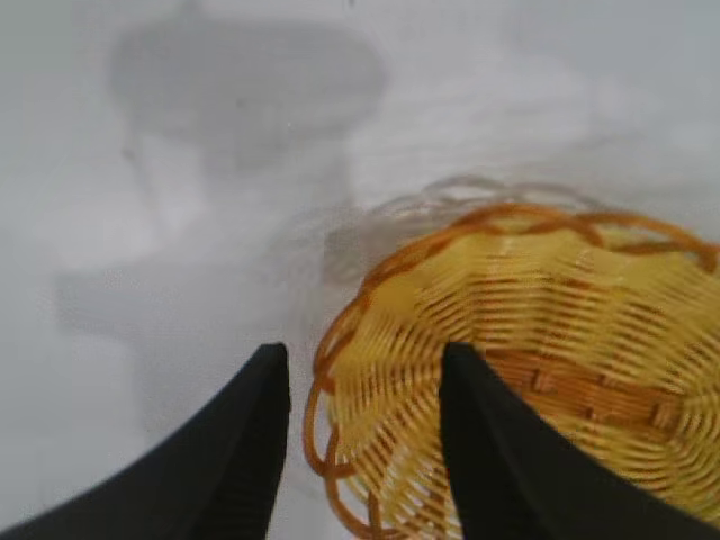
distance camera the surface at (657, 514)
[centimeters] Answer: 6.6 cm
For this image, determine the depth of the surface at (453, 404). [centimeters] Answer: 11.1 cm
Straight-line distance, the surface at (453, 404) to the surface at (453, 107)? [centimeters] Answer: 10.0 cm
